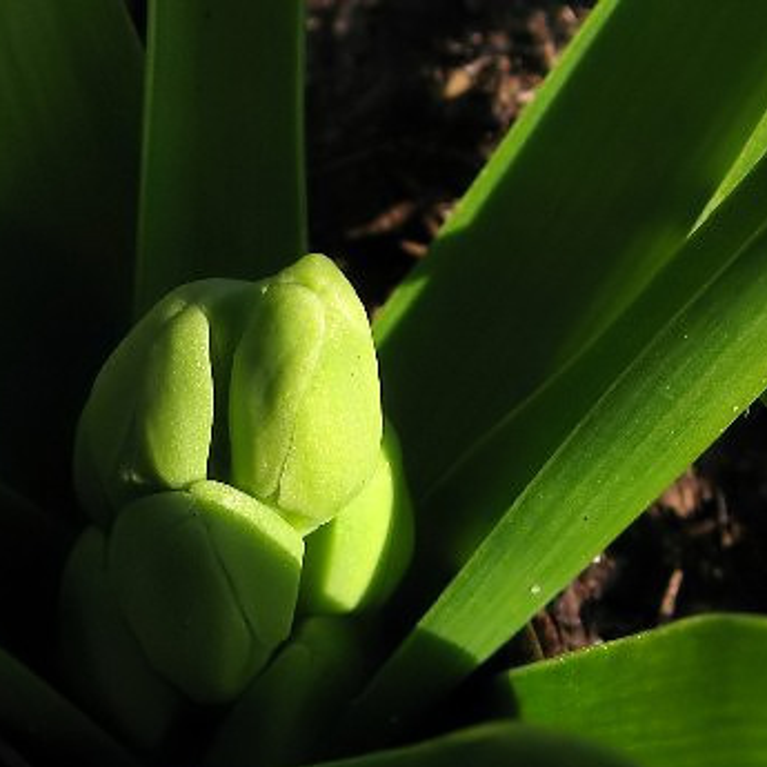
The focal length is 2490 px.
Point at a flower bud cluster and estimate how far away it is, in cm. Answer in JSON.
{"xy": [236, 514], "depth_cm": 20.0}
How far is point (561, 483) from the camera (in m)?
0.20
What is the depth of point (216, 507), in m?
0.20
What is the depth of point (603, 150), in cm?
21.7
